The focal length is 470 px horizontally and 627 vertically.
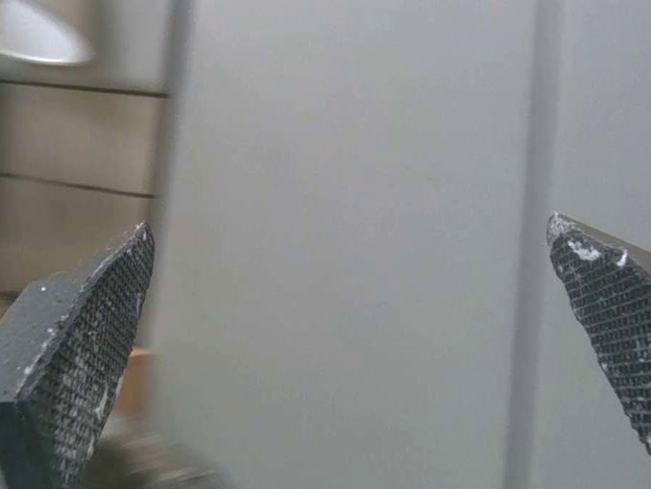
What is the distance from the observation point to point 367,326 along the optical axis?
54.3 cm

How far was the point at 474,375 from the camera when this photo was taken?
0.52m

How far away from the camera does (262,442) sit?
0.59 meters

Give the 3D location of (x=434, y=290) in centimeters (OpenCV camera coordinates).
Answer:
(12.0, 3.8, 52.2)

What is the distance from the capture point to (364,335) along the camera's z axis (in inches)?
21.45

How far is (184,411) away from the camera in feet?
2.02

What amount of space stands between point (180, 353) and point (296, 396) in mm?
162

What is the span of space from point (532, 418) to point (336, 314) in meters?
0.23

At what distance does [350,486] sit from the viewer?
56.6 centimetres

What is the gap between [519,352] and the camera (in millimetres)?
505

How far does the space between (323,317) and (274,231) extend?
9.7 centimetres

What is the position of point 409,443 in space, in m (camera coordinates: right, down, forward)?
(0.096, 0.170, 0.544)

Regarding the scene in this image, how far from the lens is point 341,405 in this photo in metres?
0.56

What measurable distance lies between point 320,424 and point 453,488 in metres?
0.16

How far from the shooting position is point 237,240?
1.888 ft

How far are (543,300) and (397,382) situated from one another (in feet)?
0.56

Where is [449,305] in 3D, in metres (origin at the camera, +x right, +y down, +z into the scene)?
(0.136, 0.050, 0.519)

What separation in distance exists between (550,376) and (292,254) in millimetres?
298
